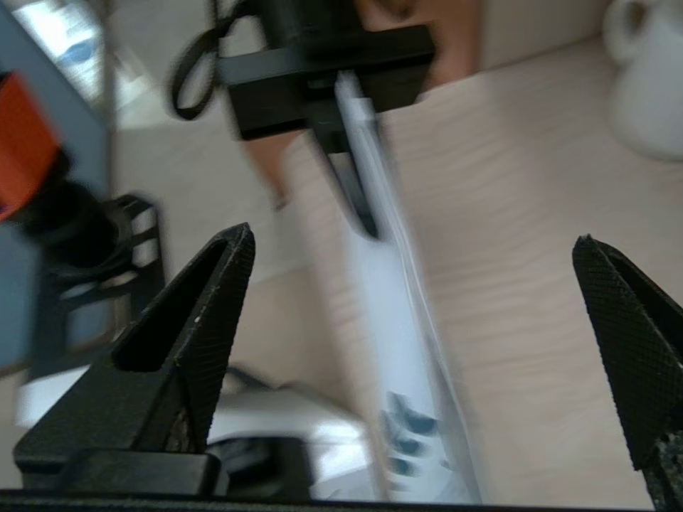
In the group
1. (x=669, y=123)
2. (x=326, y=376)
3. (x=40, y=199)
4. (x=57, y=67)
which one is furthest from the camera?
(x=57, y=67)

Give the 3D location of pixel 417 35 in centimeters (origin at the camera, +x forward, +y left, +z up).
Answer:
(20.5, -3.5, 10.0)

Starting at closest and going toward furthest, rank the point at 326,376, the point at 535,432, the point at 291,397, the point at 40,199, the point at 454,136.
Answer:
the point at 535,432 < the point at 454,136 < the point at 40,199 < the point at 291,397 < the point at 326,376

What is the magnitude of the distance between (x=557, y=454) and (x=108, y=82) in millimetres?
2023

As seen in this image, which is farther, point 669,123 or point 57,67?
point 57,67

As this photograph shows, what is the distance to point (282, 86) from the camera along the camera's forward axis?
202mm

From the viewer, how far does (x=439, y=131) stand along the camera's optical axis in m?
0.38

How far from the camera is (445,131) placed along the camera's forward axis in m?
0.38

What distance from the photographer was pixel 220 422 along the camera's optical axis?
32.47 inches

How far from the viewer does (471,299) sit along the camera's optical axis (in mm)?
298

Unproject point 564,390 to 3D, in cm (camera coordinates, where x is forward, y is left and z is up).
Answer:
(25.7, -13.1, -7.9)

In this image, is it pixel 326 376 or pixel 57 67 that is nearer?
pixel 326 376

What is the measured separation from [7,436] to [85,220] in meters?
0.28

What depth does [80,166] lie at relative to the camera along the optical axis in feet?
4.79

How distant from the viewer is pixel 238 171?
150.2 centimetres

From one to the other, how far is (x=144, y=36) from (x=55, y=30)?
34.7 centimetres

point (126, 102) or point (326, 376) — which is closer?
point (326, 376)

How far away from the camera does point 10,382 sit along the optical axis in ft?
4.12

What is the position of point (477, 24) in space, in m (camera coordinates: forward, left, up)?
(0.383, -0.118, 0.199)

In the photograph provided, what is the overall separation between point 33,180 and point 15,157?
0.03 m

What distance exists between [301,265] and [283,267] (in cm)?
4.9

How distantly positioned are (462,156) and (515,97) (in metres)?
0.08

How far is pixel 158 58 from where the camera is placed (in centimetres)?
191.8
